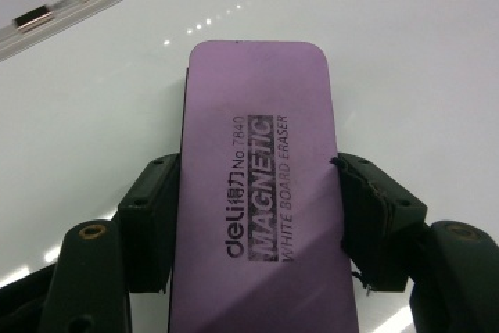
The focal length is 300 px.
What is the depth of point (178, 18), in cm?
15.3
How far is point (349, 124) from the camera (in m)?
0.131
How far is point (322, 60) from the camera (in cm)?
9.9
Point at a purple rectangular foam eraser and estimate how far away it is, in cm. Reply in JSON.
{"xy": [262, 267], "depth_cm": 7.8}
